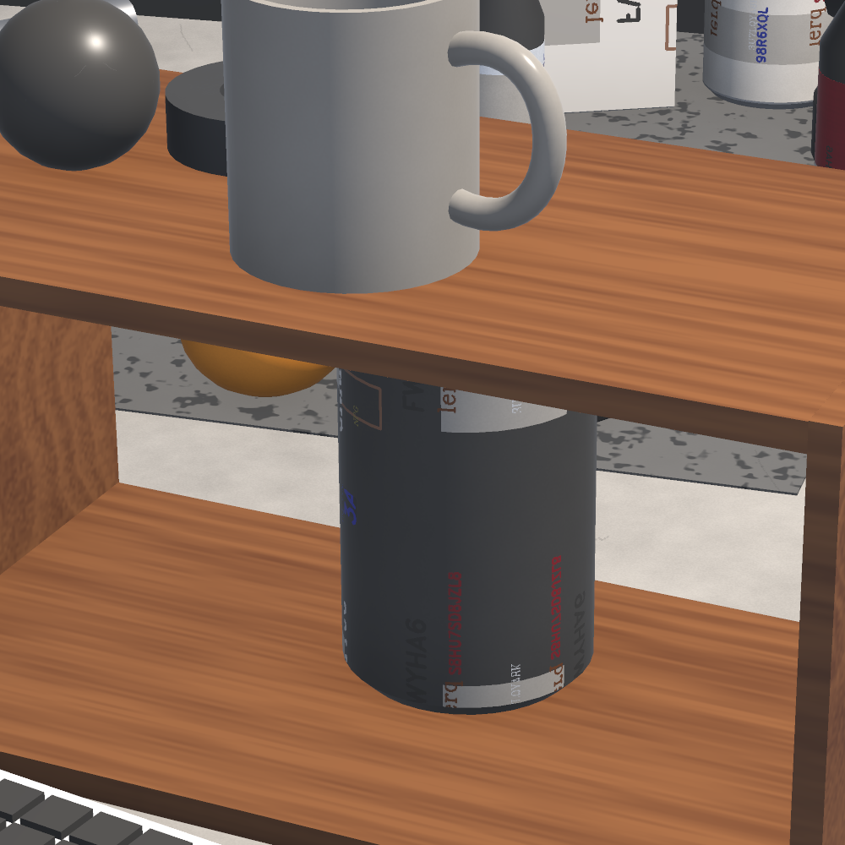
farther one between the ball at (75, 83) and the point at (272, 538) - The point at (272, 538)
the mug at (370, 140)–the ball at (75, 83) distance - 128 mm
the point at (796, 573)/the mug at (370, 140) farther from lens - The point at (796, 573)
dist the point at (313, 760) to the point at (796, 573) - 226 mm
depth reading for the point at (107, 467) - 1239 mm
